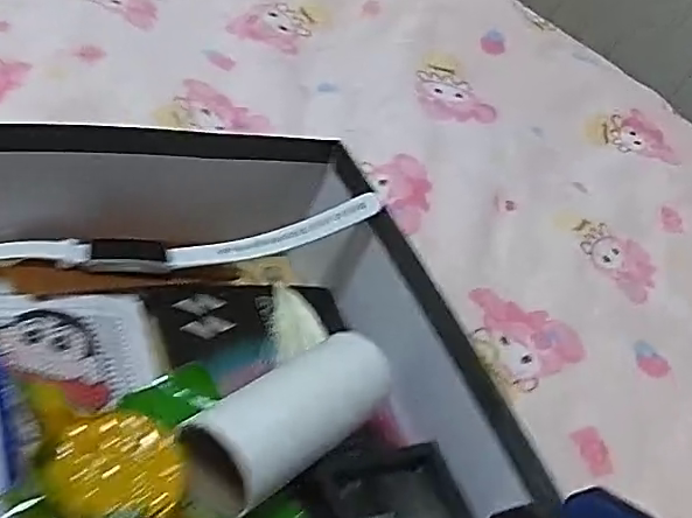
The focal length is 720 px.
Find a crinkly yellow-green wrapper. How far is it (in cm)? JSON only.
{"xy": [120, 480], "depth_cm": 23.1}
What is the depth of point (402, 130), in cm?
55.7
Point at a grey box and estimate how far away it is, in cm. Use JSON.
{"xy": [85, 421], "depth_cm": 24.1}
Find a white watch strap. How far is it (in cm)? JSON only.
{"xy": [155, 252], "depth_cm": 35.9}
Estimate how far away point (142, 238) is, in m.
0.385
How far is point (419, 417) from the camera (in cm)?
34.4
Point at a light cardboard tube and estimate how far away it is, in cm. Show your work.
Pixel: (284, 421)
Edges: (260, 377), (313, 465)
Size in the image = √((313 − 260)² + (465 − 377)²) = 103 px
Real size ≈ 4.1 cm
Distance = focal length × real size ÷ size in the image = 720 × 4.1 ÷ 103 = 28.7 cm
